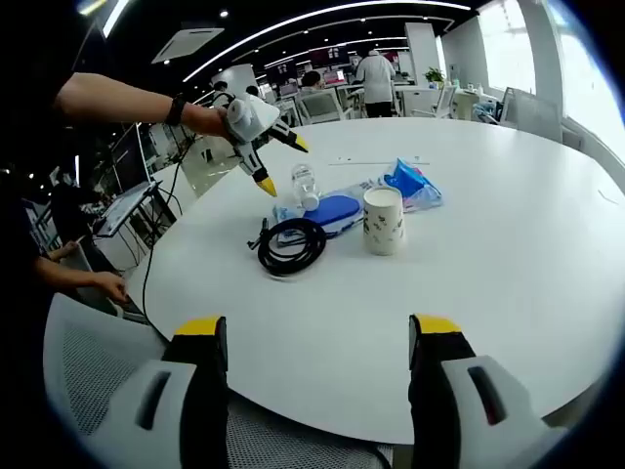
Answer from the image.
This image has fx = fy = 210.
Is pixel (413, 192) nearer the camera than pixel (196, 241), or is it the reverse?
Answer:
pixel (413, 192)
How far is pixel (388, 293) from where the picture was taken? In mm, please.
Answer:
238 mm
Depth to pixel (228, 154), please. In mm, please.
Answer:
4152 mm
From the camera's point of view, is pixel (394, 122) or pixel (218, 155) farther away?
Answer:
pixel (218, 155)
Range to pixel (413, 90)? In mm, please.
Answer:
2066 mm
